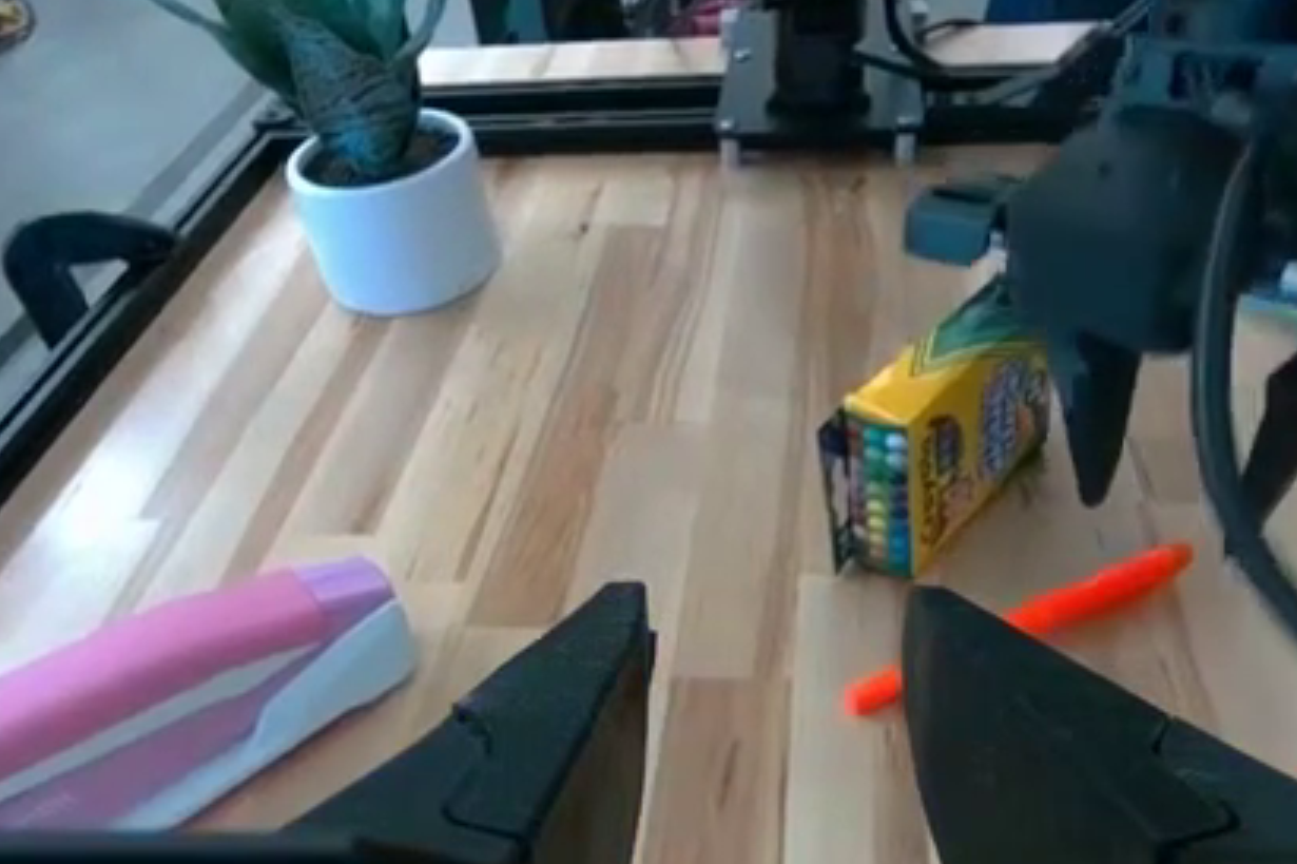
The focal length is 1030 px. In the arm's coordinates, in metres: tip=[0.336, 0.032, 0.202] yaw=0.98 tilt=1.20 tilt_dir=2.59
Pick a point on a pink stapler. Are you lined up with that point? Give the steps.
Pink stapler: pixel (118, 732)
Going straight down, the gripper lands: below the picture
Error right in the picture ≈ -0.205 m
Error up in the picture ≈ 0.108 m
Picture right, in the arm's axes = (cos(yaw), sin(yaw)) = (cos(0.98), sin(0.98)) = (0.557, 0.830)
Picture up, in the arm's axes = (-sin(yaw), cos(yaw)) = (-0.830, 0.557)
Move = error right × picture right + error up × picture up = -0.205 × (0.557, 0.830) + 0.108 × (-0.830, 0.557) = (-0.204, -0.110) m
Target = tip + move = (0.336, 0.032) + (-0.204, -0.110) = (0.132, -0.078) m
Distance to move = √((-0.204)² + (-0.110)²) = 0.232 m
Lined up (within 0.02 m)? 0.232 ≥ 0.02, so no
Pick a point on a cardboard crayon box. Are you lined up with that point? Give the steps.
Cardboard crayon box: pixel (928, 435)
Going straight down, the gripper lands: below the picture
Error right in the picture ≈ 0.055 m
Error up in the picture ≈ 0.210 m
Picture right, in the arm's axes = (cos(yaw), sin(yaw)) = (cos(0.98), sin(0.98)) = (0.557, 0.830)
Picture up, in the arm's axes = (-sin(yaw), cos(yaw)) = (-0.830, 0.557)
Move = error right × picture right + error up × picture up = 0.055 × (0.557, 0.830) + 0.210 × (-0.830, 0.557) = (-0.144, 0.163) m
Target = tip + move = (0.336, 0.032) + (-0.144, 0.163) = (0.192, 0.195) m
Distance to move = √((-0.144)² + 0.163²) = 0.217 m
Lined up (within 0.02 m)? 0.217 ≥ 0.02, so no
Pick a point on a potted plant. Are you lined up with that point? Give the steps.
Potted plant: pixel (317, 33)
Going straight down, the gripper lands: below the picture
Error right in the picture ≈ -0.185 m
Error up in the picture ≈ 0.389 m
Picture right, in the arm's axes = (cos(yaw), sin(yaw)) = (cos(0.98), sin(0.98)) = (0.557, 0.830)
Picture up, in the arm's axes = (-sin(yaw), cos(yaw)) = (-0.830, 0.557)
Move = error right × picture right + error up × picture up = -0.185 × (0.557, 0.830) + 0.389 × (-0.830, 0.557) = (-0.426, 0.063) m
Target = tip + move = (0.336, 0.032) + (-0.426, 0.063) = (-0.090, 0.095) m
Distance to move = √((-0.426)² + 0.063²) = 0.431 m
Lined up (within 0.02 m)? 0.431 ≥ 0.02, so no
